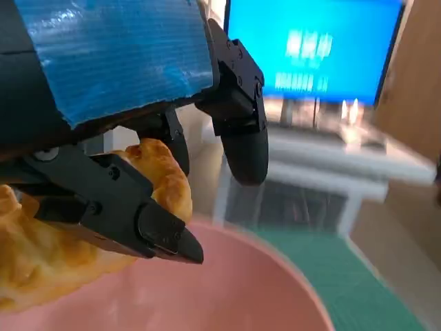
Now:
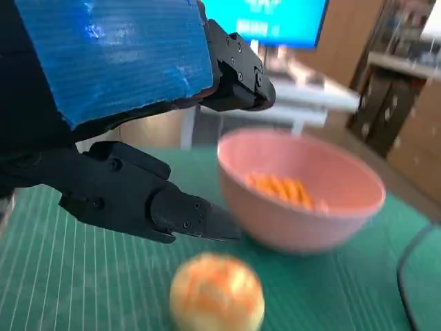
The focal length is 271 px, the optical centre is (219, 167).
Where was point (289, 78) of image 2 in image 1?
[340, 138]
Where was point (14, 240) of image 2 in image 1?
out of view
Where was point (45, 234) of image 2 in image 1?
out of view
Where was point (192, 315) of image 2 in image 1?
out of view
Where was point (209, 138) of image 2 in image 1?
[246, 201]
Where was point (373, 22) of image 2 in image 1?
out of view
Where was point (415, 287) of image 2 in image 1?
out of view
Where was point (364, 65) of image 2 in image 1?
out of view
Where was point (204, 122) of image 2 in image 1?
[242, 183]
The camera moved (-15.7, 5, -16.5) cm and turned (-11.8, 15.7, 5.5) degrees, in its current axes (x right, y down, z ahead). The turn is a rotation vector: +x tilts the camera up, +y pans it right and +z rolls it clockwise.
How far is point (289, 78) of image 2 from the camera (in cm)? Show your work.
In image 1: (340, 138)
Lens distortion: small
Without the rotation = (340, 138) rotated by (11.8, -15.7, -5.5) degrees = (256, 76)
Disparity in x = 256 - 289 = -33 px
Pixels from centre = 256 - 219 = 37 px
Depth = (focal length * move right - pixels from centre * move ahead) / disparity = (271 * (-15.7) - 37 * (-16.5)) / (-33) = (-4254.7 - (-610.5)) / (-33) = -3644.2 / (-33) = 110.4 cm
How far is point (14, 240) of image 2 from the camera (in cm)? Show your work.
In image 1: out of view, so can't triangulate
Estimated depth ~ 26.3 cm
